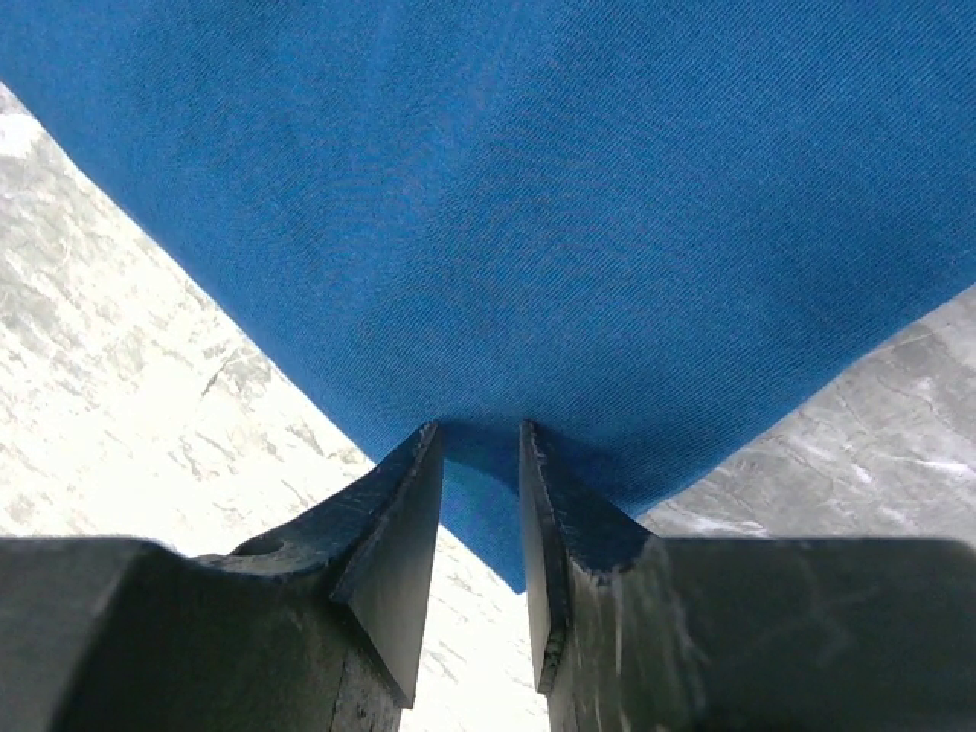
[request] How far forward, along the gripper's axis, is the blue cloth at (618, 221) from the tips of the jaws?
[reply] Close to 0.5 inches.
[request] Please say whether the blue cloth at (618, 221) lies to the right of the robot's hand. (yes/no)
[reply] yes
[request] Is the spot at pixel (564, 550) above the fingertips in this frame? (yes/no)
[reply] No.
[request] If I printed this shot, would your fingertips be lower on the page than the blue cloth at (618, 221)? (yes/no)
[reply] Yes.
